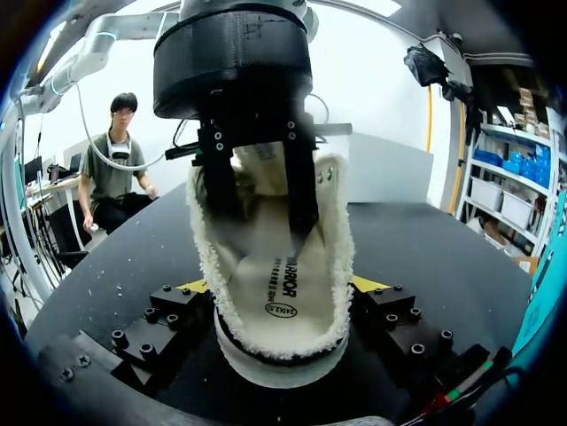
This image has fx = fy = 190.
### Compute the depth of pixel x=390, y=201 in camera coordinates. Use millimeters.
388 millimeters

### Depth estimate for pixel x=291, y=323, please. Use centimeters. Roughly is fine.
8 centimeters

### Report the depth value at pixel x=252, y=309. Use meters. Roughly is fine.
0.09 meters

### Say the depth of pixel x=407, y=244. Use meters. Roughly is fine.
0.21 meters

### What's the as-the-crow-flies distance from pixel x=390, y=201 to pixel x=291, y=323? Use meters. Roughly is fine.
0.40 meters

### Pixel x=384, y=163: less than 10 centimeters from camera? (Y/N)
N

